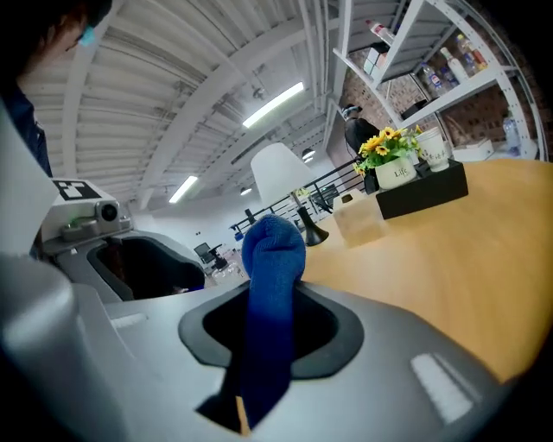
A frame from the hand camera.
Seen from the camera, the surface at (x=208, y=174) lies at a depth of 3.71 meters.
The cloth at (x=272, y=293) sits 0.08 meters from the camera.
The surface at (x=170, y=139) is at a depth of 1.70 meters.
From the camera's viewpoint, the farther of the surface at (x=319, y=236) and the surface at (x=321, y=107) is the surface at (x=321, y=107).
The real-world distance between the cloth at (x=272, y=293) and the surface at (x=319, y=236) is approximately 0.39 meters.
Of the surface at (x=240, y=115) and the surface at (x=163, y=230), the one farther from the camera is the surface at (x=163, y=230).
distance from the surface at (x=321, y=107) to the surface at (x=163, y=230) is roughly 5.77 meters
